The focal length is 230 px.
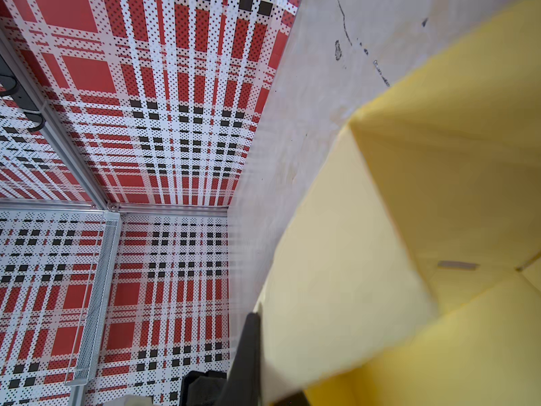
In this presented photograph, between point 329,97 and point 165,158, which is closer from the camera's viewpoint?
point 329,97

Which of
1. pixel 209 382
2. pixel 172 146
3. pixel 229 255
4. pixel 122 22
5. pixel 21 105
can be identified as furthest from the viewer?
pixel 229 255

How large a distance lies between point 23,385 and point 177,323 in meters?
0.40

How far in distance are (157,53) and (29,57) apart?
0.706ft

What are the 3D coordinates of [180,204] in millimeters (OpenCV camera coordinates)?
(-363, 5, 901)

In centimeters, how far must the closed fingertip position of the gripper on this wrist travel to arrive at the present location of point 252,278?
41.8

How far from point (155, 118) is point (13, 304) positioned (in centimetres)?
68.8

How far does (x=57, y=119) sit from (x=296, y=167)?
545 millimetres

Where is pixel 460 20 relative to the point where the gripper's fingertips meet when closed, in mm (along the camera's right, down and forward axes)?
(105, -138, 27)

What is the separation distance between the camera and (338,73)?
0.22 m

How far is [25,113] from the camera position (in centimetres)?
41.5

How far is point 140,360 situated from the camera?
688mm

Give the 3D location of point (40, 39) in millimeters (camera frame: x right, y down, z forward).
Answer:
(-384, -256, 353)

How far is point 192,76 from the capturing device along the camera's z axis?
460 millimetres

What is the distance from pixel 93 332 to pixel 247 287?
51.7 cm

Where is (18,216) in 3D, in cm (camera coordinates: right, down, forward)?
(-85.7, 4.1, 72.5)

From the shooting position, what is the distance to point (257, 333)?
79mm

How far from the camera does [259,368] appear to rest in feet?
0.21

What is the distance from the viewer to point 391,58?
16.4cm

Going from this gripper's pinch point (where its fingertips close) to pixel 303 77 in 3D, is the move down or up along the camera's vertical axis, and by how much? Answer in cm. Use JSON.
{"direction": "up", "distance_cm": 20.2}

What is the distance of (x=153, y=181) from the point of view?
0.74 metres

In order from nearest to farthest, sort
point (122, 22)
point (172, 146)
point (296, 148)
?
point (296, 148) → point (122, 22) → point (172, 146)

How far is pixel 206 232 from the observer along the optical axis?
2.999 feet

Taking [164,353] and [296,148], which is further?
[164,353]

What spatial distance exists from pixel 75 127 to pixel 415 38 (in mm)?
664

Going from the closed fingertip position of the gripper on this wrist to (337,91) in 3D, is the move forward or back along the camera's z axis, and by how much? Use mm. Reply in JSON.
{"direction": "forward", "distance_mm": 130}

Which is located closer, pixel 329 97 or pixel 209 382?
pixel 209 382
